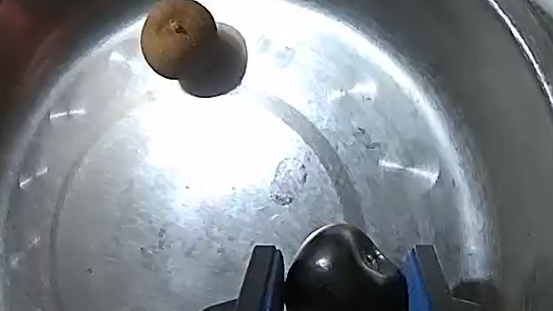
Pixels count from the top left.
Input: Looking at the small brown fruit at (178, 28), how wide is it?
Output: About 24 millimetres
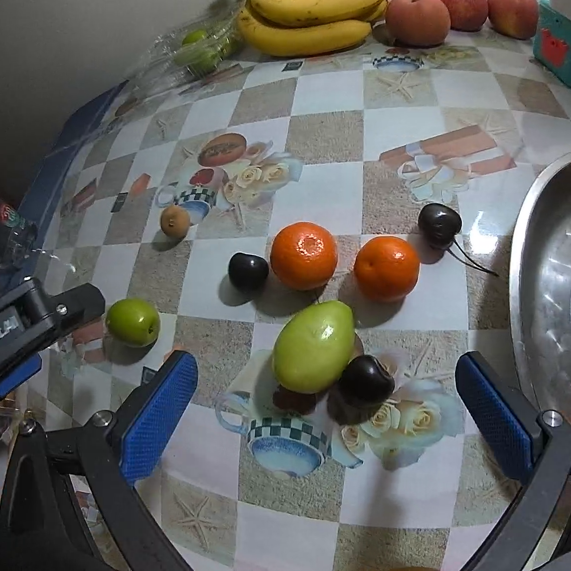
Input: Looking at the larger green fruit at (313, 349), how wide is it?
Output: About 37 millimetres
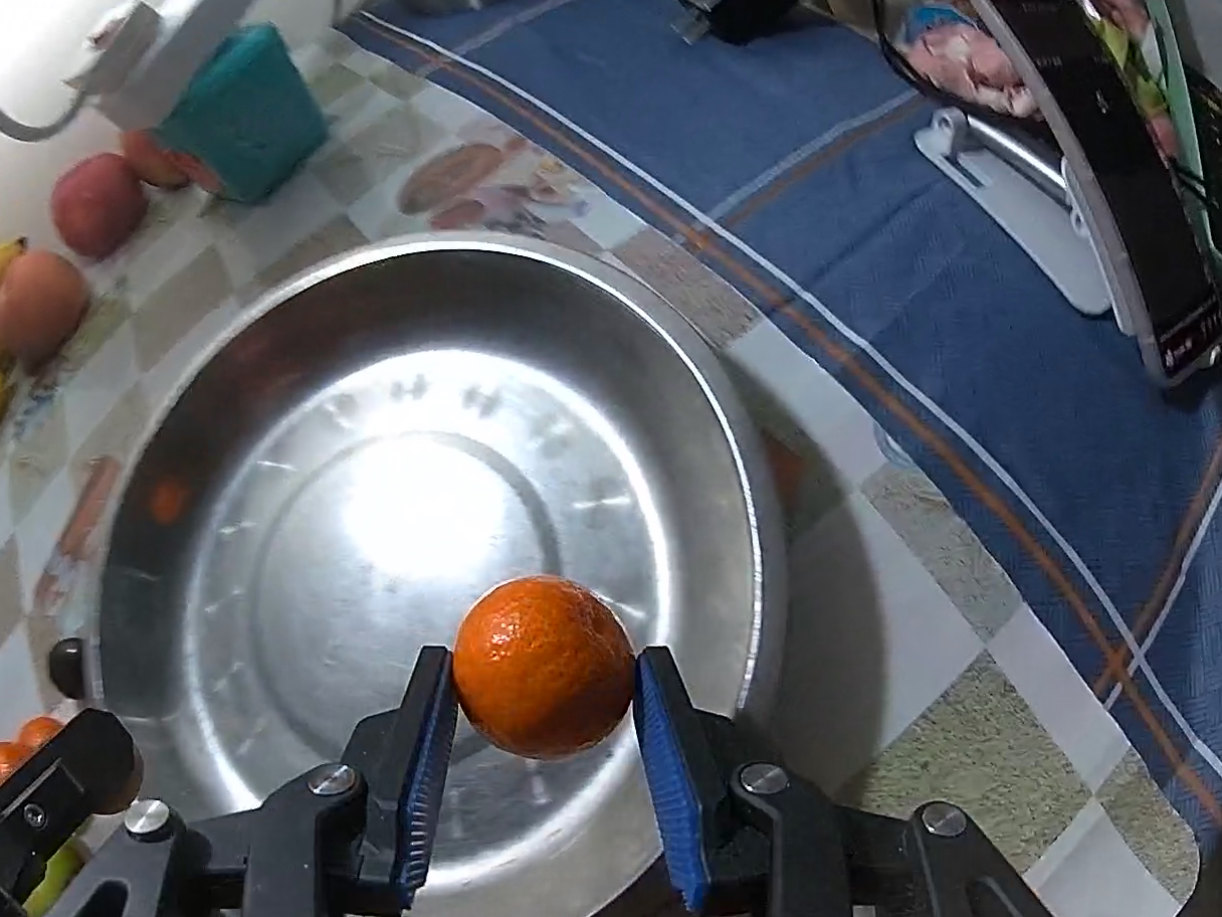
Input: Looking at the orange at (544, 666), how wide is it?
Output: About 33 millimetres
